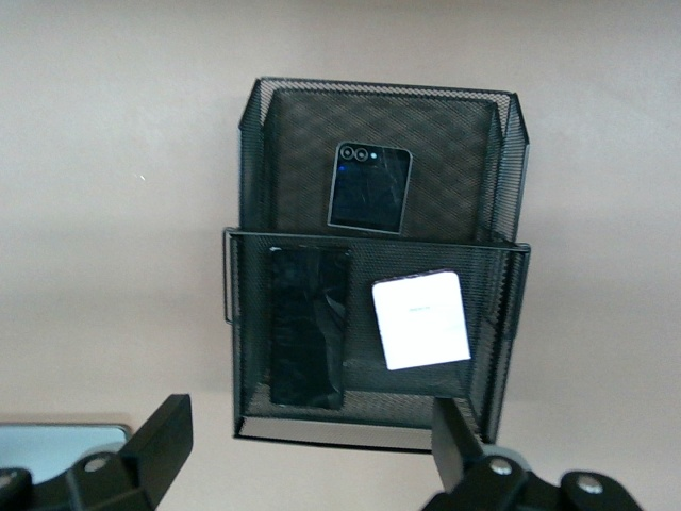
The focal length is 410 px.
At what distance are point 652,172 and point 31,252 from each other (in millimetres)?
751

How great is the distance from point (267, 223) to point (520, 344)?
1.130 feet

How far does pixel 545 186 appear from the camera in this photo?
47.0 cm

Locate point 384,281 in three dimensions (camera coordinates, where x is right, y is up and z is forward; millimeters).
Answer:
(37, -22, 366)

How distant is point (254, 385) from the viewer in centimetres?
44.5

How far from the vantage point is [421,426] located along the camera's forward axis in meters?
0.406

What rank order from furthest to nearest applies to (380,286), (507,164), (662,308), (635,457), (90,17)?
(635,457)
(662,308)
(90,17)
(507,164)
(380,286)

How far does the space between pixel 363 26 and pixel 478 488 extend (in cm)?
45.8

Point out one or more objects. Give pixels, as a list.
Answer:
- basket [372, 82]

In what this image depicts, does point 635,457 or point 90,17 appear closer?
point 90,17

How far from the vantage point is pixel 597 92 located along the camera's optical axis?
1.459 ft

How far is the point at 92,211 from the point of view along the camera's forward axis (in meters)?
0.499

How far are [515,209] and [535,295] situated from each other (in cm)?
18.8

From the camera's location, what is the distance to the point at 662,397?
522 millimetres

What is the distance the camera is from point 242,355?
394 mm

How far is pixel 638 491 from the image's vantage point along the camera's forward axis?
0.553 meters

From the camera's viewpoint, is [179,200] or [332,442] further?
[179,200]

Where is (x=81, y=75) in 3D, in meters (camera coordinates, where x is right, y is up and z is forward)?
(-0.298, 0.207, 0.463)
